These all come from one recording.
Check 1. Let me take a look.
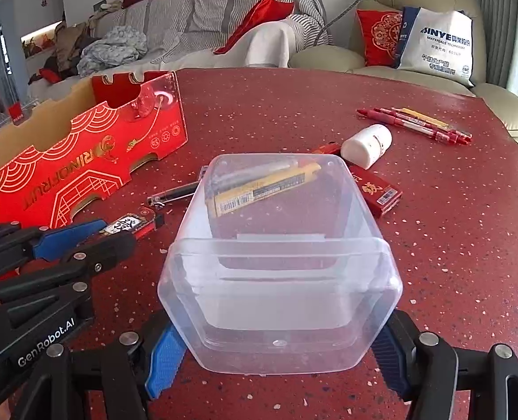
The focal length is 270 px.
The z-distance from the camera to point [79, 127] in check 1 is 7.7 inches.
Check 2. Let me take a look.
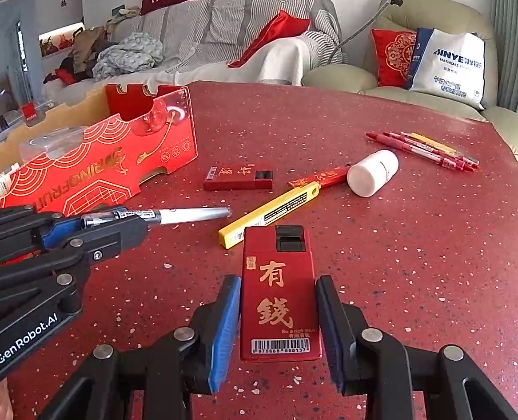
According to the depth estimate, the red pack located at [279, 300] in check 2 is 4.5 inches from the camera.
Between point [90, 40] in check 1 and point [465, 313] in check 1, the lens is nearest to point [465, 313] in check 1.
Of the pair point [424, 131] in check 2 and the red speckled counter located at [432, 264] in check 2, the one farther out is point [424, 131] in check 2.
